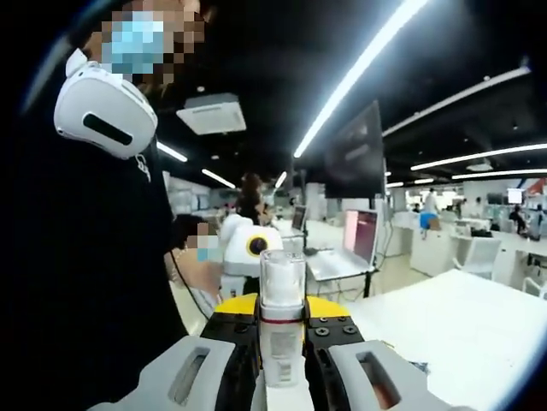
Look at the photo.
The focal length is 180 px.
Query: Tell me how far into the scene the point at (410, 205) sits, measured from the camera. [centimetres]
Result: approximately 448.5cm
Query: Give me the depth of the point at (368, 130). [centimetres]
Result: approximately 57.5cm
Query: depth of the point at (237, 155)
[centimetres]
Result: approximately 482.0cm
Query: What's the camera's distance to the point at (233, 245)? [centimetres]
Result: approximately 21.5cm
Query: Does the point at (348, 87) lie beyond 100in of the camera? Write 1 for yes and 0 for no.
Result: 0
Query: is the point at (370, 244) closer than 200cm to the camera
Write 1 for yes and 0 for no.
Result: 1
